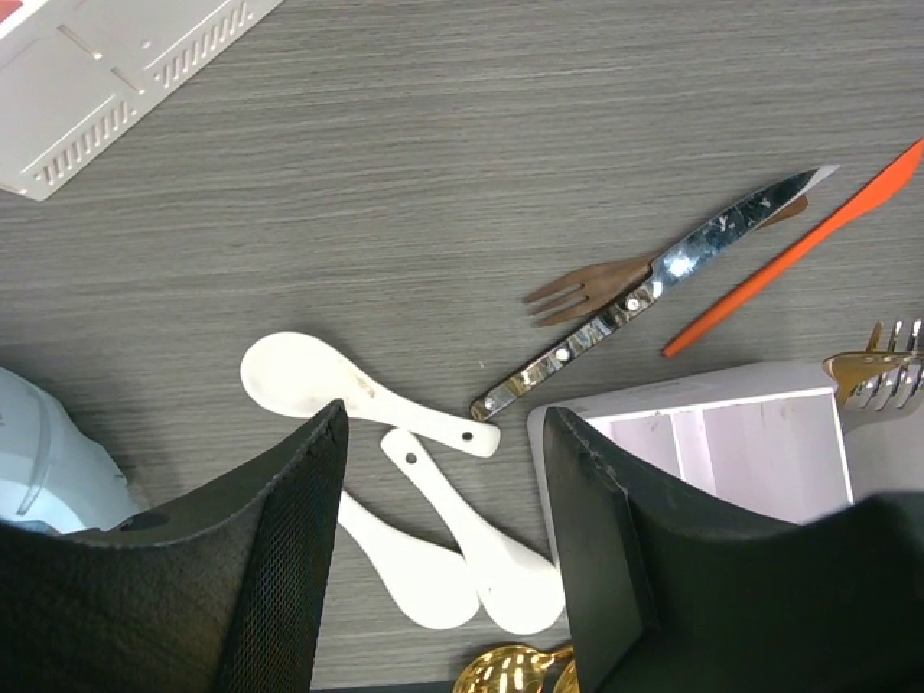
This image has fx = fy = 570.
How far is the silver knife at pixel (x=685, y=259) from the end effector fingertips? Measure in cm.
20.4 cm.

